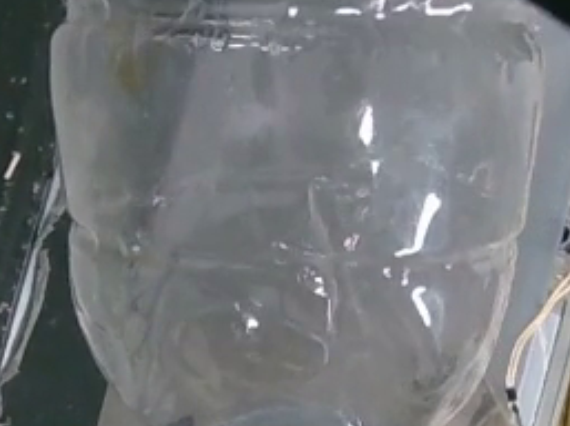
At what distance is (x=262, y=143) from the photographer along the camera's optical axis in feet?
0.320

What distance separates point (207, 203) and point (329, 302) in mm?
18

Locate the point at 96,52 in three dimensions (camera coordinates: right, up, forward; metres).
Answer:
(-0.021, 0.018, 0.103)

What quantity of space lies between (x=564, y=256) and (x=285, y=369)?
2.101 feet

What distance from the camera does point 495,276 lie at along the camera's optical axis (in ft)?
0.355

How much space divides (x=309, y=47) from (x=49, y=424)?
32.6 centimetres

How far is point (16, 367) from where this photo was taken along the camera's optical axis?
1.217ft

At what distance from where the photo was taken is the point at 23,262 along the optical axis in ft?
1.222

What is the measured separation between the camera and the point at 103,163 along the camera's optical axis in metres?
0.104

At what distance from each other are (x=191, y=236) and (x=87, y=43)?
0.083 ft

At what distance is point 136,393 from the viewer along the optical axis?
0.359ft

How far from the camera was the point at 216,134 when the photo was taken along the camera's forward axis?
0.098m

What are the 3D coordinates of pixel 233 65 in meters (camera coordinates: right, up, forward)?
(-0.005, 0.016, 0.097)

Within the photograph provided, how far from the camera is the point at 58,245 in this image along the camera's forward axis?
15.03 inches

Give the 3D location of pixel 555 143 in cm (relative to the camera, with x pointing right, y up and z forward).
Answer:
(21.0, 5.3, 67.7)

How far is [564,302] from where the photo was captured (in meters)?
0.712

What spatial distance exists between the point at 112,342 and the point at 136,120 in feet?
0.092
